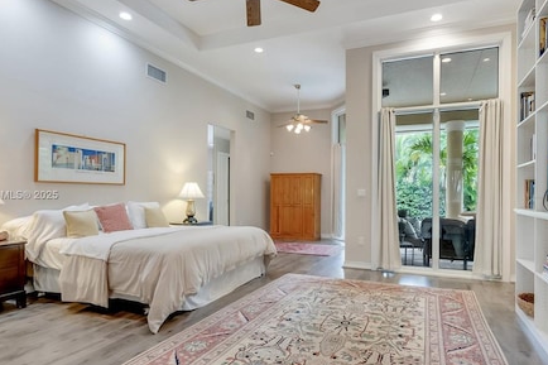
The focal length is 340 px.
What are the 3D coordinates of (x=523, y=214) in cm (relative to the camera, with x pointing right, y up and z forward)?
(202, -26, 258)

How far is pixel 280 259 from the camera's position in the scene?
5.46 metres

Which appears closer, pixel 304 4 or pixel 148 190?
pixel 304 4

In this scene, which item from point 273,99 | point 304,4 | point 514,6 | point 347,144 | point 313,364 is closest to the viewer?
point 313,364

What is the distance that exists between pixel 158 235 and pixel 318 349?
2072 mm

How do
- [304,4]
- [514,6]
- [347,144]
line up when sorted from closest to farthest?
[304,4]
[514,6]
[347,144]

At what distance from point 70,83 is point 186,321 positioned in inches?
123

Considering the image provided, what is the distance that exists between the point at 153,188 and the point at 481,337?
4596mm

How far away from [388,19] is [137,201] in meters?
4.15

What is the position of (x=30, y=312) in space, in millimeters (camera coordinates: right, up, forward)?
(-2147, -1166, 3157)

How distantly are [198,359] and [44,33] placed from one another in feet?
12.6

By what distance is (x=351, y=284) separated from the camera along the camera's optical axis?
3.80m

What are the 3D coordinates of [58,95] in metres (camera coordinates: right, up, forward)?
(-2.41, 0.97, 4.08)

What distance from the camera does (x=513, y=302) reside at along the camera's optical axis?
3.11 metres

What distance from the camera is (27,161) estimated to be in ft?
12.4

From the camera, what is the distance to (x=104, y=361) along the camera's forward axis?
2.17m

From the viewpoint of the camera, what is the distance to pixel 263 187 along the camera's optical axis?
27.5ft

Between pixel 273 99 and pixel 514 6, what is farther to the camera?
pixel 273 99

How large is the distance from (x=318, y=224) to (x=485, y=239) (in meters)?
4.34

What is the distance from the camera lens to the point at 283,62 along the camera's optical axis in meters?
5.74

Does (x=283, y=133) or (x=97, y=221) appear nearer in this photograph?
(x=97, y=221)

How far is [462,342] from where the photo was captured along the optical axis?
226 centimetres

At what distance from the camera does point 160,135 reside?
18.0 ft
